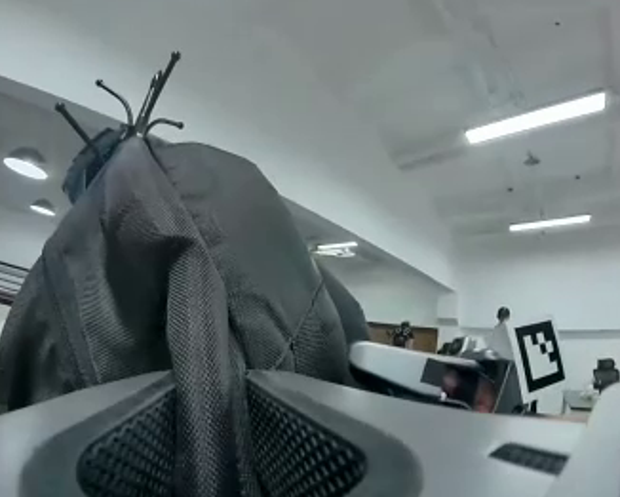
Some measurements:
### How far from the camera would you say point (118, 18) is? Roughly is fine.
136 cm

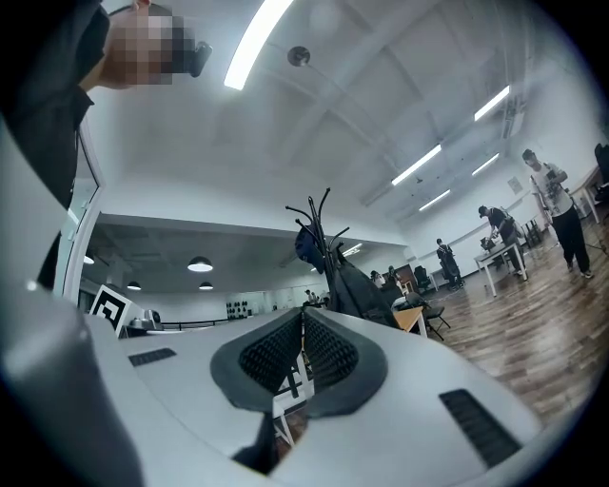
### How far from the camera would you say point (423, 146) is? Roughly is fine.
257 cm

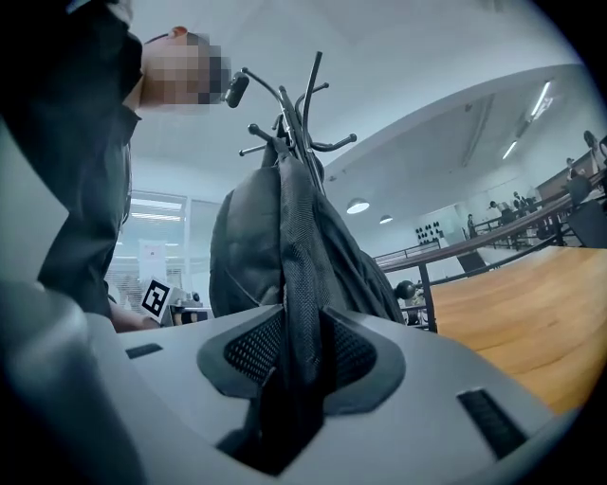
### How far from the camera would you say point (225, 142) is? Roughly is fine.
187 cm

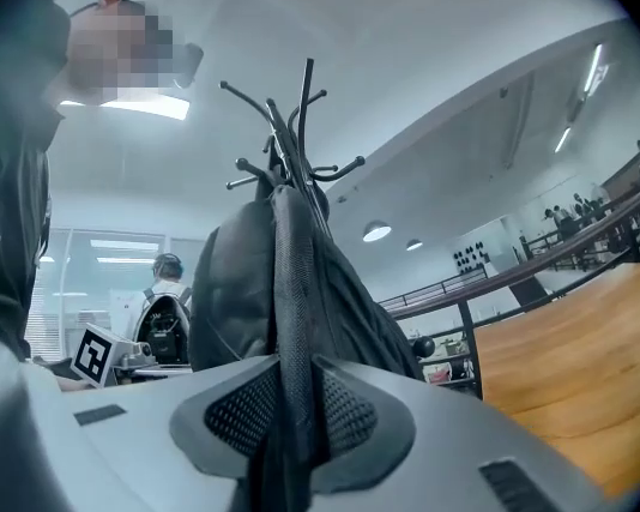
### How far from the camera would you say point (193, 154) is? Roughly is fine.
179 cm

